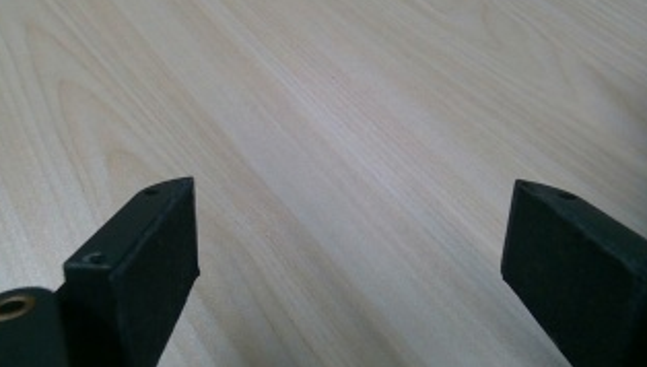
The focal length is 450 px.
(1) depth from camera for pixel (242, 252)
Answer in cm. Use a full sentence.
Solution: The depth of pixel (242, 252) is 14.2 cm.
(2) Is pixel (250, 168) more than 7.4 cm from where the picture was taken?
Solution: yes
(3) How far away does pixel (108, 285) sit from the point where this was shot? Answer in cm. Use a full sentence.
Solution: The range from the camera to pixel (108, 285) is 6.1 cm.
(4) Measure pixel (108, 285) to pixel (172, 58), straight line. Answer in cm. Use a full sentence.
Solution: The distance separating pixel (108, 285) and pixel (172, 58) is roughly 14.4 cm.
